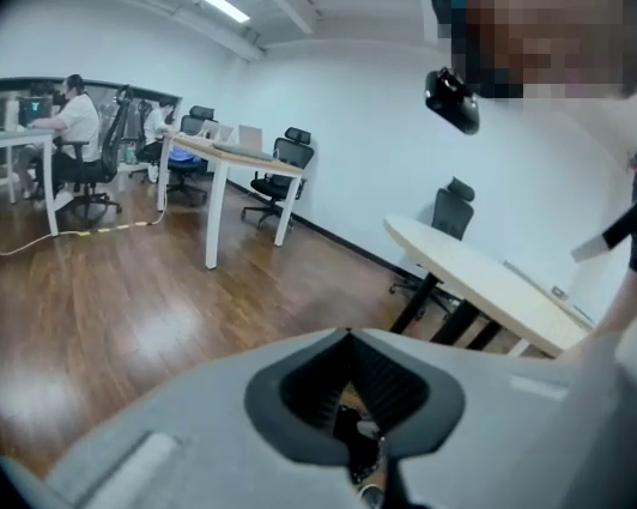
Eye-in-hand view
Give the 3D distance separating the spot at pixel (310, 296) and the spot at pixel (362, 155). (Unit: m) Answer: 1.515 m
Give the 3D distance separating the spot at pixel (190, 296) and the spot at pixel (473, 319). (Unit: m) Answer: 1.227 m
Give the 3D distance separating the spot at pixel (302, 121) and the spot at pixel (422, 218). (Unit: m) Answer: 1.824 m
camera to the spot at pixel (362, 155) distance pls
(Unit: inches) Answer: 67.5 in
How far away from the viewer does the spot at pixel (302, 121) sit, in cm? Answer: 191.4 cm
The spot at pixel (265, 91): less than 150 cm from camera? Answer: no
